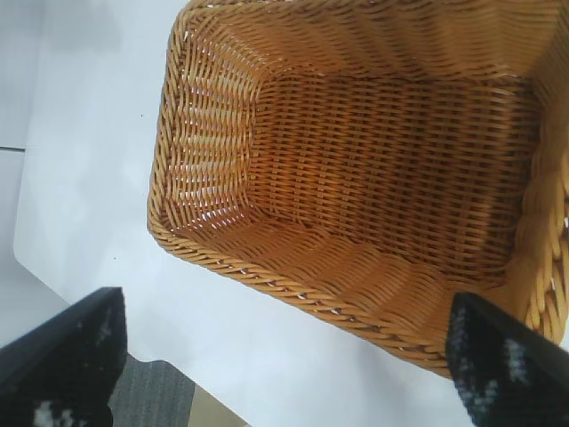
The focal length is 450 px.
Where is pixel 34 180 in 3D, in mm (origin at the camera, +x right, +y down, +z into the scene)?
(-371, -35, 665)

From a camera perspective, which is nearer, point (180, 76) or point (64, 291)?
point (180, 76)

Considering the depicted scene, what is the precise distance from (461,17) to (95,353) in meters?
0.21

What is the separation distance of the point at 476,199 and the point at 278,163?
0.507ft

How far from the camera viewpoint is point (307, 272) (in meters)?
0.27

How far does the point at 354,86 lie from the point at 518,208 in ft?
0.45

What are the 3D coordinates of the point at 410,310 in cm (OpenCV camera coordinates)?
(6.2, 5.4, 23.3)

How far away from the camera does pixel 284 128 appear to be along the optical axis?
0.36 metres

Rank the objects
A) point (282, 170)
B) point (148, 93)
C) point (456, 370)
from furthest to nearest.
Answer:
point (148, 93)
point (282, 170)
point (456, 370)

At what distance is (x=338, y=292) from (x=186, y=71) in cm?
18.3

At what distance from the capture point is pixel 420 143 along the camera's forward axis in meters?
0.29

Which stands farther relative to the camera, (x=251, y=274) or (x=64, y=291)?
(x=64, y=291)

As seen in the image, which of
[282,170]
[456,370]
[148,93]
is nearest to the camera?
[456,370]

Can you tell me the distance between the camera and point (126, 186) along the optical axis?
1.716 feet

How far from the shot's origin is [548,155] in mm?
221

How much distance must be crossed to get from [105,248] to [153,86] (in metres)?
0.21

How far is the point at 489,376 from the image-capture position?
10.1 cm

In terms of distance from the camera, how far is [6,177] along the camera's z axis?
0.69 meters

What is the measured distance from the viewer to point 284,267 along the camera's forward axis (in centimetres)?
27.3

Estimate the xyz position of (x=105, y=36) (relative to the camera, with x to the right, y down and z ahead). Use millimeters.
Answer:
(-221, -202, 551)

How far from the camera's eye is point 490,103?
0.878 feet

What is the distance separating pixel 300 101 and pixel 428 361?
0.22 metres

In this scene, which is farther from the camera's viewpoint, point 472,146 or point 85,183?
point 85,183
